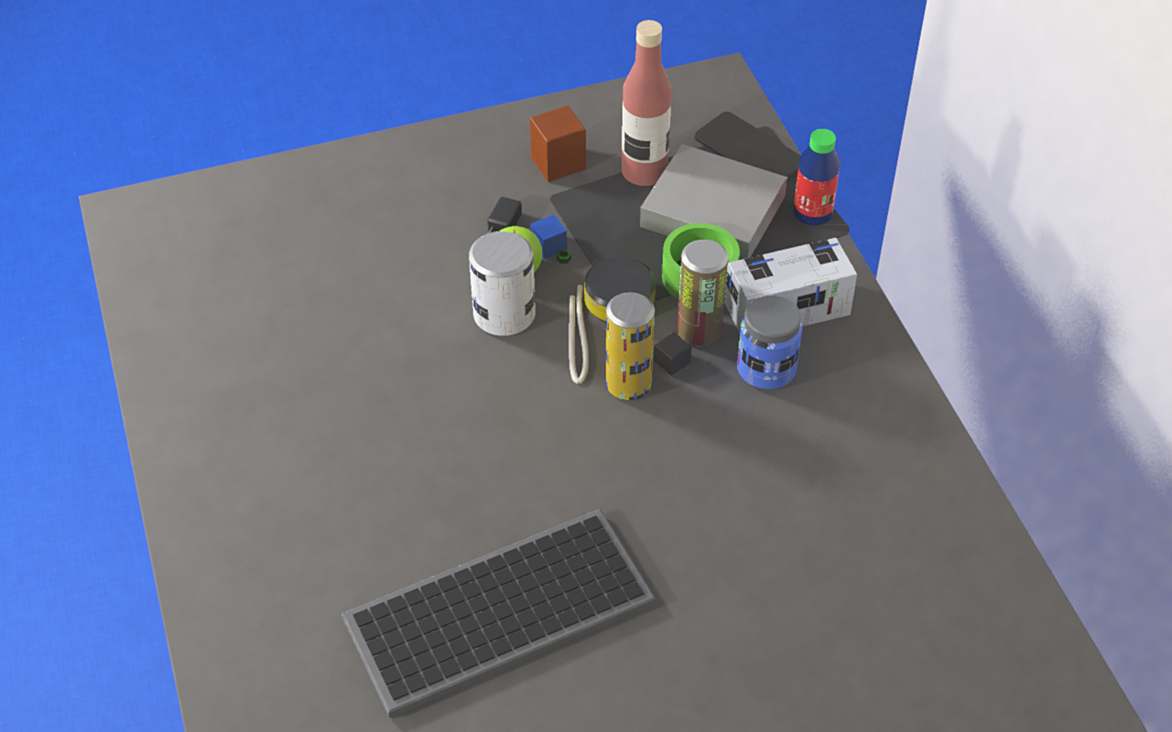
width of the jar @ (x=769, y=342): 7 centimeters
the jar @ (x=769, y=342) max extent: 11 centimeters
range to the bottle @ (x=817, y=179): 212 centimeters
